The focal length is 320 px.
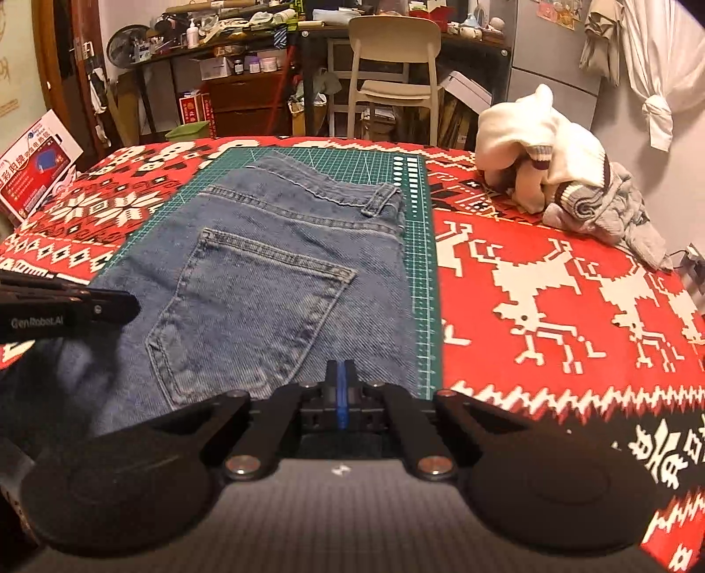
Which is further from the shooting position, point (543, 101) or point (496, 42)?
point (496, 42)

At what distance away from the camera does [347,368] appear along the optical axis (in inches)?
4.89

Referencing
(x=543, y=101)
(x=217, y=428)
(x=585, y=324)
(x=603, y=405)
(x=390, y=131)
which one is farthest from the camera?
(x=390, y=131)

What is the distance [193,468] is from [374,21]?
1.29 metres

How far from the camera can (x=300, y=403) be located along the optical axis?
0.301 feet

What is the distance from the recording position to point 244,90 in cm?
154.1

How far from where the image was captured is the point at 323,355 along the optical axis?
174 mm

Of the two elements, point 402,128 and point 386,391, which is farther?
point 402,128

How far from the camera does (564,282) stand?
0.24m

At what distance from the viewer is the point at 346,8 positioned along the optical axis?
1.11 meters

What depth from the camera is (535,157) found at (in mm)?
266

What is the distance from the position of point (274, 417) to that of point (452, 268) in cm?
21.3

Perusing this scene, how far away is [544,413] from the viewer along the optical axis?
0.15 m

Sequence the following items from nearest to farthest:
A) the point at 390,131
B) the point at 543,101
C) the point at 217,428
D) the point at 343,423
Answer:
the point at 217,428 < the point at 343,423 < the point at 543,101 < the point at 390,131

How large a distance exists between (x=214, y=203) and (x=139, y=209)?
17.2 centimetres

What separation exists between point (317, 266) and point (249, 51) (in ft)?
6.20

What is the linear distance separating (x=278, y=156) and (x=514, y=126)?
0.25 m

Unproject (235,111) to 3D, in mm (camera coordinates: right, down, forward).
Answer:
(-598, -1040, 1645)

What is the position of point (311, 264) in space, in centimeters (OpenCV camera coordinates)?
(-1.8, -1.7, 21.9)

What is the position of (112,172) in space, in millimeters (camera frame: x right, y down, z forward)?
(-406, -210, 457)

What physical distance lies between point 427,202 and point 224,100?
1.80 meters

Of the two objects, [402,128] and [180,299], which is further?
[402,128]

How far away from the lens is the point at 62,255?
0.917 ft
